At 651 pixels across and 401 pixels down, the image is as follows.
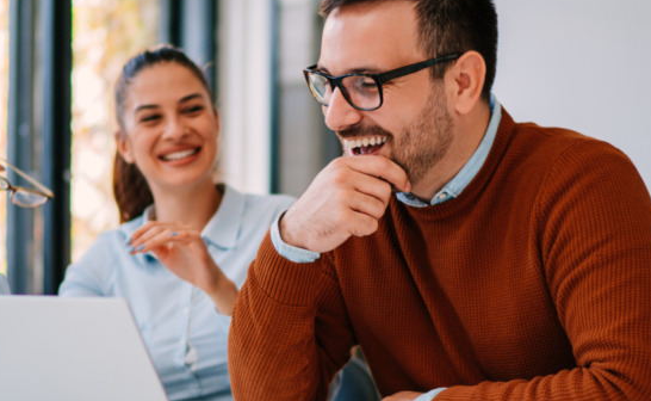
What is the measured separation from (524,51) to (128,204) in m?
1.66

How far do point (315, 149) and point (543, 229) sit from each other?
2.77m

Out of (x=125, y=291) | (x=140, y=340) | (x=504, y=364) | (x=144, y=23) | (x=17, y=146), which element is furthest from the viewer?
(x=144, y=23)

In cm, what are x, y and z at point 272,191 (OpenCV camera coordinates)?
(-25, -4, 395)

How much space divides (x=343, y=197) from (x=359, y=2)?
35 cm

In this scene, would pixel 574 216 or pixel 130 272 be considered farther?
pixel 130 272

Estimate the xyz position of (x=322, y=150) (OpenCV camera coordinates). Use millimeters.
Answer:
(-14, -240, 4003)

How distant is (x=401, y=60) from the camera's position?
1.39 m

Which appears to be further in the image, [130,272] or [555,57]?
[555,57]

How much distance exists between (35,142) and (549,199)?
2155mm

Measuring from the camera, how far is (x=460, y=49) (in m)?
1.46

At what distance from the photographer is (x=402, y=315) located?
1.46 metres

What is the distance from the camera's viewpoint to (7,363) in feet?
3.27

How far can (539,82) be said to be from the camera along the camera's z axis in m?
3.13

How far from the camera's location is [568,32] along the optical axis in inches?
121

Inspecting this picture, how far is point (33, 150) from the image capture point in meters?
2.92

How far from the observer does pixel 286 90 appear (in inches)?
157

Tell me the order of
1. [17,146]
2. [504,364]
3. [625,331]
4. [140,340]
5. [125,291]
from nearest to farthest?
[140,340] → [625,331] → [504,364] → [125,291] → [17,146]

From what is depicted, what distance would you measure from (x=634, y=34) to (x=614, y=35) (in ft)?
0.23

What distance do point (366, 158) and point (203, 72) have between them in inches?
42.8

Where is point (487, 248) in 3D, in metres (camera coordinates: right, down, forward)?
(0.27, 0.08, 1.37)

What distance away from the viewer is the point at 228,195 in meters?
2.19

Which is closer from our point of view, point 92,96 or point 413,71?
point 413,71
